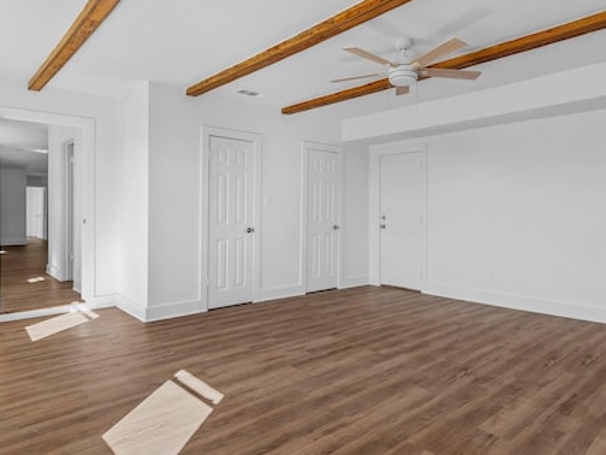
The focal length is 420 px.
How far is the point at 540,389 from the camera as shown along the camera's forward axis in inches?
115

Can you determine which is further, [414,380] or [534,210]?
[534,210]

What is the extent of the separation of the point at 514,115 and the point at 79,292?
20.2 ft

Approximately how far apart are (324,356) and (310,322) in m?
1.11

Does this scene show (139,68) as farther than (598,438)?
Yes

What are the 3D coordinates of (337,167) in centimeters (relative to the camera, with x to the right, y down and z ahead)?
(57, -97, 669)

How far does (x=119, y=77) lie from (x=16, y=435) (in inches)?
138

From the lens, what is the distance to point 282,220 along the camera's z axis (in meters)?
6.07

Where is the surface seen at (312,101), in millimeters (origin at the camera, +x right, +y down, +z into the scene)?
(130, -1655, 5410)

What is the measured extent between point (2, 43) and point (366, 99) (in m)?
3.84

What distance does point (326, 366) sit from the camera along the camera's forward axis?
3.43 meters

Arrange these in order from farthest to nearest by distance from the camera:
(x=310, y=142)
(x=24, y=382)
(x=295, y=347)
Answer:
(x=310, y=142) → (x=295, y=347) → (x=24, y=382)

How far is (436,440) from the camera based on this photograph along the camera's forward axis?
2.33m

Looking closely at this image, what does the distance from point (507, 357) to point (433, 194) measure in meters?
3.07

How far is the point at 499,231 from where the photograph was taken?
5443 mm

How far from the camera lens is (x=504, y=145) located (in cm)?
533

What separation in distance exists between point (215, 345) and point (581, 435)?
9.51ft

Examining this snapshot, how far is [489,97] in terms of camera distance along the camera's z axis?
15.6 ft

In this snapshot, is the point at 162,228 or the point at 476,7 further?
the point at 162,228

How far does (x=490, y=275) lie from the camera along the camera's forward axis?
5545 mm

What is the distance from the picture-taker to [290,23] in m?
3.15

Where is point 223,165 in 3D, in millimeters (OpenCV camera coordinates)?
(-1014, -813, 5464)

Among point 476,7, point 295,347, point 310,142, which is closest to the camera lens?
point 476,7
